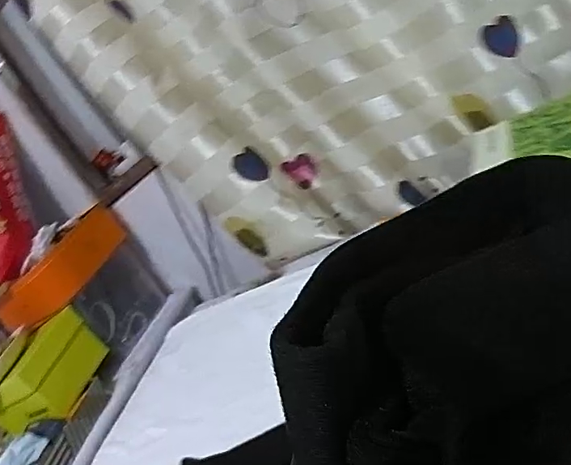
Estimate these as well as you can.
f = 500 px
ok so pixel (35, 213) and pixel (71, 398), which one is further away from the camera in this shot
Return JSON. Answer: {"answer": "pixel (35, 213)"}
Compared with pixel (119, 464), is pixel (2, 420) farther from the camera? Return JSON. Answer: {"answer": true}
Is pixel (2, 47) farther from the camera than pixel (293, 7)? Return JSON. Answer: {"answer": true}
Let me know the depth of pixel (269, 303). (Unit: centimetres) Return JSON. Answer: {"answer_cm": 54.7}
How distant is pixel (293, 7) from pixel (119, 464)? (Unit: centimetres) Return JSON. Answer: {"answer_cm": 50.8}
